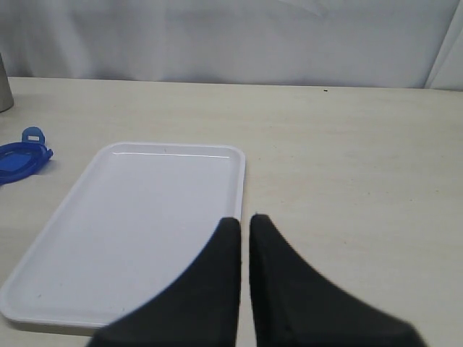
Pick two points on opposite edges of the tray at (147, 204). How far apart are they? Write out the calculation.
Real size ≈ 29.2 cm
Opposite edges: (22, 322), (211, 146)
Size in pixels = √((211 − 22)² + (322 − 146)²) = 258 px
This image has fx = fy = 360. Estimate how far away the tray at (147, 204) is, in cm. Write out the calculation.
Distance = focal length × real size ÷ size in pixels = 360 × 29.2 ÷ 258 = 40.7 cm
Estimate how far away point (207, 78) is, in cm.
72.0
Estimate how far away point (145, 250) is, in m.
0.36
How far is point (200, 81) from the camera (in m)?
0.73
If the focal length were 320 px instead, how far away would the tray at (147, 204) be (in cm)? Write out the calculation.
Distance = focal length × real size ÷ size in pixels = 320 × 29.2 ÷ 258 = 36.2 cm
